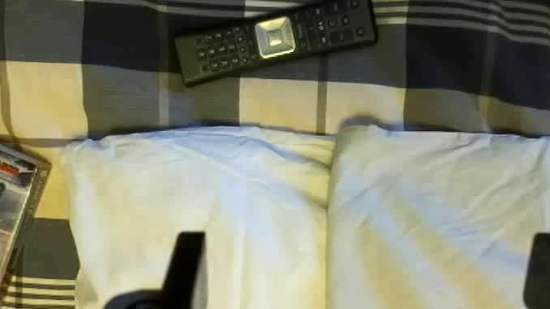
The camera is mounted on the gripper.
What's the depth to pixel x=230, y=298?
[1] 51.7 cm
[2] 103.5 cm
[1] 51.7 cm

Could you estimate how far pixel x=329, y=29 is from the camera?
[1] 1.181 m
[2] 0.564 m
[2] 0.564 m

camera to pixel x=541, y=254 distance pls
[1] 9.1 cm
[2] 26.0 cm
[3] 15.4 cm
[3] 15.4 cm

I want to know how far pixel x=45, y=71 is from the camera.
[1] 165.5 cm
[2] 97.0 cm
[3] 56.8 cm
[3] 56.8 cm

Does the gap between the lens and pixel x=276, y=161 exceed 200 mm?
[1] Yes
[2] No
[1] Yes

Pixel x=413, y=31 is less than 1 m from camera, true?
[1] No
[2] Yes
[2] Yes

